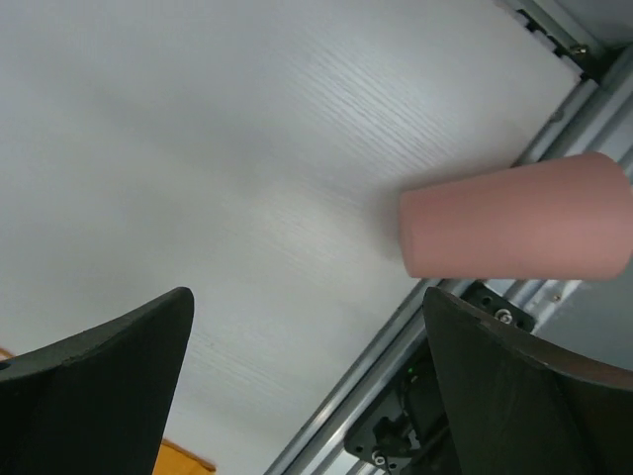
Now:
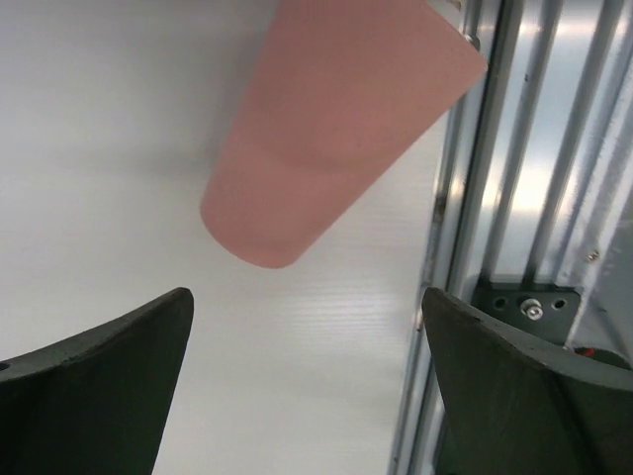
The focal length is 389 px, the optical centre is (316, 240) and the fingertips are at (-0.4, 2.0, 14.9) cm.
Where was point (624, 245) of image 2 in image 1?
[576, 303]
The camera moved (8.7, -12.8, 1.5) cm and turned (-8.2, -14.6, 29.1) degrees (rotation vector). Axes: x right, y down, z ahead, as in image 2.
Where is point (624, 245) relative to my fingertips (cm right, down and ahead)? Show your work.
Same point in image 1: (576, 303)
Lens distortion: small
Corrected for the turn = (576, 303) rotated by (8.2, 14.6, -29.1) degrees = (736, 59)
Disparity in y = 59 - 245 = -186 px
Pixels from centre = 59 - 240 = -181 px
Depth = (focal length * move down - pixels from centre * move ahead) / disparity = (389 * (-12.8) - (-181) * 1.5) / (-186) = (-4979.2 - (-271.5)) / (-186) = -4707.7 / (-186) = 25.3 cm
Right of the camera: about 20.4 cm
Down from the camera: about 0.3 cm
Offset = (right, down, depth) - fingertips = (20.4, 0.3, 25.3) - (-0.4, 2.0, 14.9) = (20.8, -1.7, 10.4) cm
Would closing now pinch that exact spot? no
